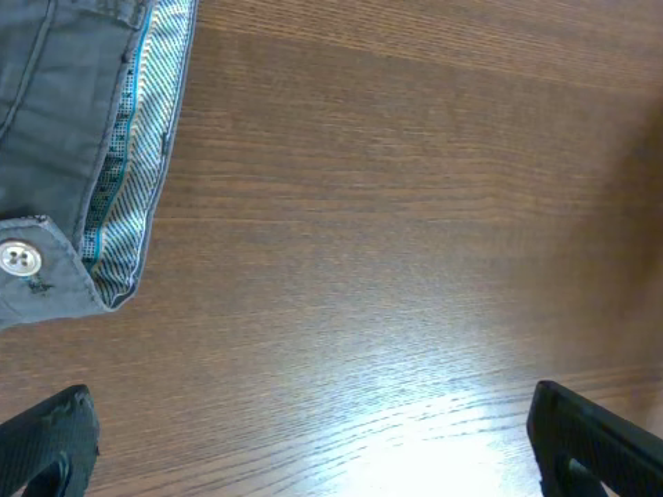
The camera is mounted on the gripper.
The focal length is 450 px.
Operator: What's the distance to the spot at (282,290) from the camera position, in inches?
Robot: I'd estimate 10.5 inches.
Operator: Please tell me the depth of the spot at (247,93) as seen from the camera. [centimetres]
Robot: The camera is 24.9 centimetres from the spot at (247,93).
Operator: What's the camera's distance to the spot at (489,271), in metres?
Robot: Roughly 0.336 metres from the viewpoint.
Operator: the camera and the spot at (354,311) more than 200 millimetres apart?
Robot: yes
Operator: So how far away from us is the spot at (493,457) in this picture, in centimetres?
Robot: It's roughly 35.2 centimetres from the lens.
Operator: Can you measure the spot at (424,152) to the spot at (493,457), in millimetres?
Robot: approx 242 millimetres
